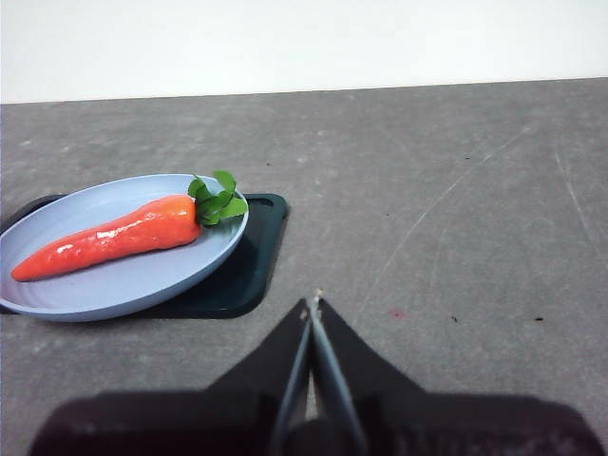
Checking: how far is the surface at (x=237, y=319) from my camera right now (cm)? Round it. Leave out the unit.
29

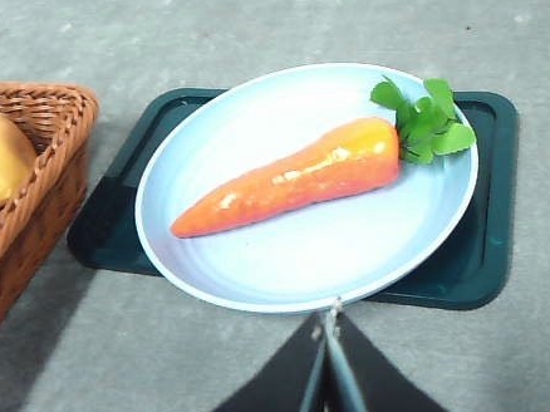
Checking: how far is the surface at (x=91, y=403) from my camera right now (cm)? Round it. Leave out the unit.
30

